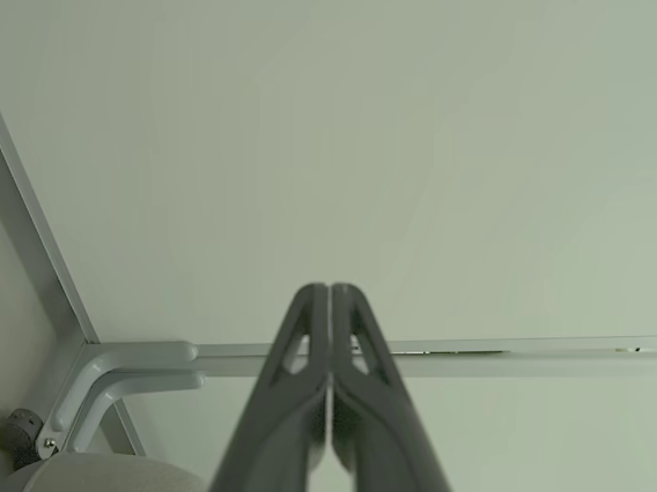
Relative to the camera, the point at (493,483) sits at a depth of 40.2 inches.
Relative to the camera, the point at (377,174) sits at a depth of 26.9 inches.
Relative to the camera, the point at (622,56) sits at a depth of 23.3 inches.
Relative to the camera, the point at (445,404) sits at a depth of 35.5 inches.
